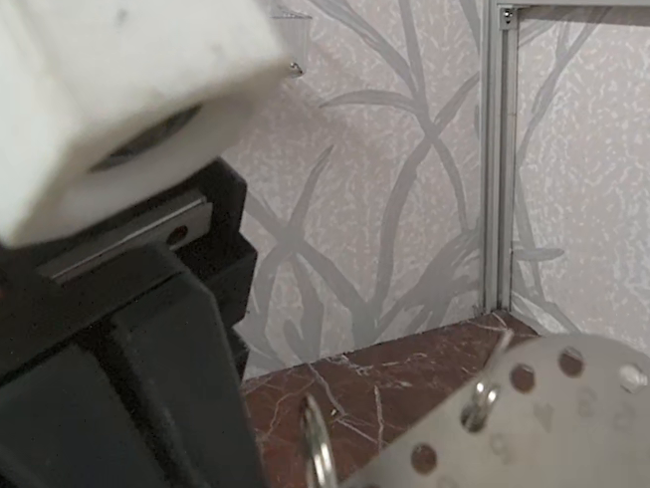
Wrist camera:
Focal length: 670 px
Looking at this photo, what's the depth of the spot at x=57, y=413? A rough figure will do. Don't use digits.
Twelve centimetres
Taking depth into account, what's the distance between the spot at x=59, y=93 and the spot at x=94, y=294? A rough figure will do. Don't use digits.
Seven centimetres
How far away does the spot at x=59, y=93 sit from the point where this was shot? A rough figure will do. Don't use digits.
Six centimetres
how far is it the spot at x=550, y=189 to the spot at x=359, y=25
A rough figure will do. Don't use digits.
Thirty centimetres
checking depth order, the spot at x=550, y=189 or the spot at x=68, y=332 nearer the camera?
The spot at x=68, y=332
